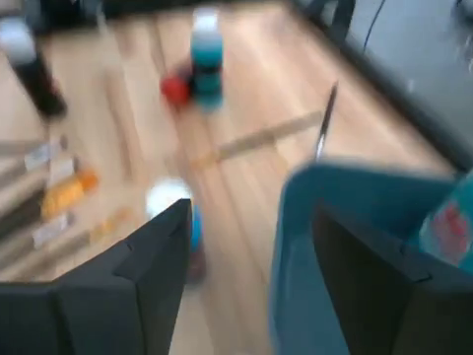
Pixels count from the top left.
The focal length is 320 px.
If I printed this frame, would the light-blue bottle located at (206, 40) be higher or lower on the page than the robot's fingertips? higher
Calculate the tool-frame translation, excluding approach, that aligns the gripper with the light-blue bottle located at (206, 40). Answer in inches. left: 1.2 in; up: 2.9 in
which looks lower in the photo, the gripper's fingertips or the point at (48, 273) the point at (48, 273)
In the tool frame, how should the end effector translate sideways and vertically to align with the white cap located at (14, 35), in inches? left: 8.3 in; up: 3.1 in
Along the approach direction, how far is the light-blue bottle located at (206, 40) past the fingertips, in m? ~0.247 m
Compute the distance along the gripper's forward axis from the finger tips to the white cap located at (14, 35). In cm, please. ~22.9 cm
